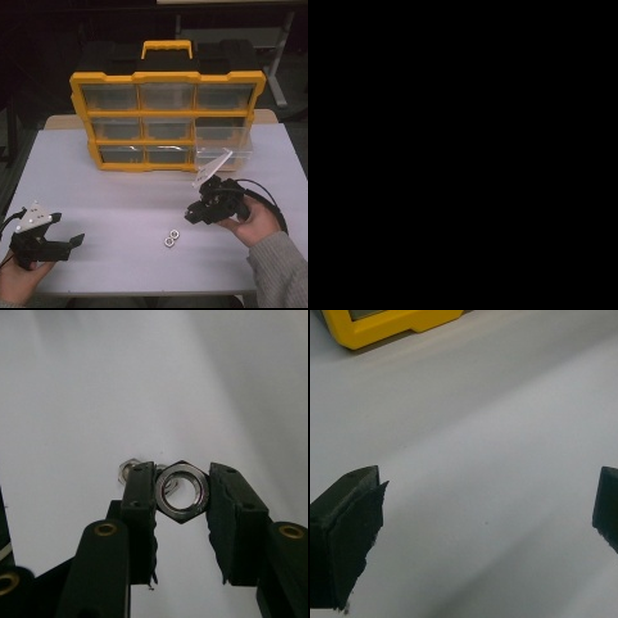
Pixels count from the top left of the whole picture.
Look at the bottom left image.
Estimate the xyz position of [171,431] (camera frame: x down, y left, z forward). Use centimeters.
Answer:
(-2.6, -1.4, 22.5)

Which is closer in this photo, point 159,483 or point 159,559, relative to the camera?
point 159,483

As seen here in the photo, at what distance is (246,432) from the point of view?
0.711 feet

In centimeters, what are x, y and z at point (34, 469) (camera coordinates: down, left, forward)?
(0.5, 9.9, 22.9)

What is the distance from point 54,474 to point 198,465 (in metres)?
0.115

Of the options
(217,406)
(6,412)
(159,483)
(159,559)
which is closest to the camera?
(159,483)

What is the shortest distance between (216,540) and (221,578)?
0.111 metres

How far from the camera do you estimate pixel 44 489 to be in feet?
0.730

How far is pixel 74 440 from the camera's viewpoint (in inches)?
9.18

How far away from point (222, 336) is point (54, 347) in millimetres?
159

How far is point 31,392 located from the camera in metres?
0.255

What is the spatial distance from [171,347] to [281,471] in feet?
0.469

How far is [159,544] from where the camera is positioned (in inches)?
7.78

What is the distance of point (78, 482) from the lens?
220 mm

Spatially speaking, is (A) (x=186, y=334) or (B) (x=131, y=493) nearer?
(B) (x=131, y=493)

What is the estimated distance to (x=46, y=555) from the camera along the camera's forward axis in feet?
0.673

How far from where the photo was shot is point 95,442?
0.230m
